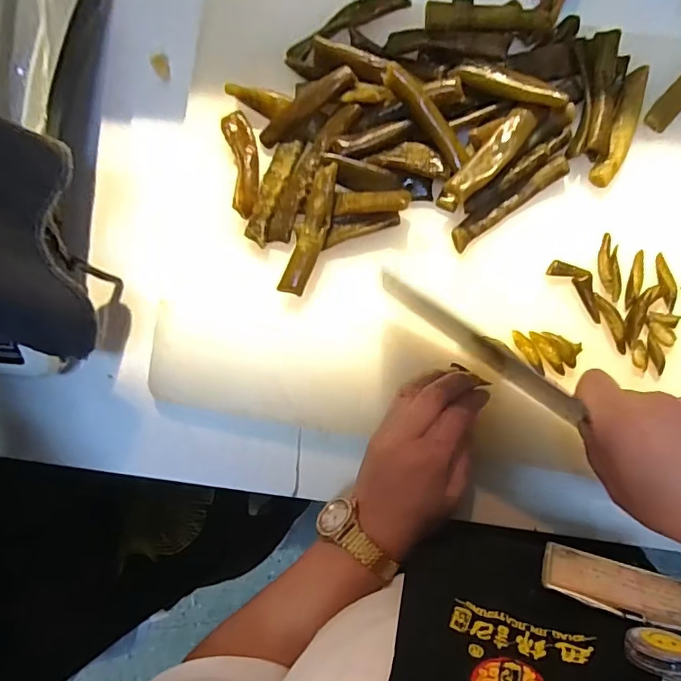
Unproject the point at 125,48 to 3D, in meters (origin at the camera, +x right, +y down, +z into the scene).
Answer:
(-0.165, -0.225, 0.494)

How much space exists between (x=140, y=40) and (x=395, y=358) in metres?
0.33

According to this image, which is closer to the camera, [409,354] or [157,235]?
[409,354]

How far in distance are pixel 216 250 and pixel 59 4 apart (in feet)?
0.64

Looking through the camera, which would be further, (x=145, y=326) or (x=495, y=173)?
(x=145, y=326)

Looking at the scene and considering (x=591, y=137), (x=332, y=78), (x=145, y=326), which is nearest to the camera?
(x=591, y=137)

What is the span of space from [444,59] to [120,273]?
304mm

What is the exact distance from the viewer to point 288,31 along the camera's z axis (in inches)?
18.98

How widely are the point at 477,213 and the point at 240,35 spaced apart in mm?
246

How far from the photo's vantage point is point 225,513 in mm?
797

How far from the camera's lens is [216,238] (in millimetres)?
437

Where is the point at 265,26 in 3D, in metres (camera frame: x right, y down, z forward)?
(-0.053, -0.244, 0.481)

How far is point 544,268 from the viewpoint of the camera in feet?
1.25

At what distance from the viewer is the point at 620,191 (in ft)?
1.25

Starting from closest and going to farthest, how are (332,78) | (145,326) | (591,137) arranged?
(591,137), (332,78), (145,326)

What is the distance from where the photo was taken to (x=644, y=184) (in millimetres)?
378

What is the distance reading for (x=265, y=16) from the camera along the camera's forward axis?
1.578 ft

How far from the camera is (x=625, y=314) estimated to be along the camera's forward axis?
0.36 meters

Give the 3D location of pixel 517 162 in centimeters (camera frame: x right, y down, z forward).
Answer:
(12.8, -12.2, 38.0)

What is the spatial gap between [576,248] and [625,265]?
1.45 inches

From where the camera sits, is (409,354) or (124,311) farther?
(124,311)

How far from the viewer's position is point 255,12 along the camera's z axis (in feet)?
1.58

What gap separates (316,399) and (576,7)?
362mm
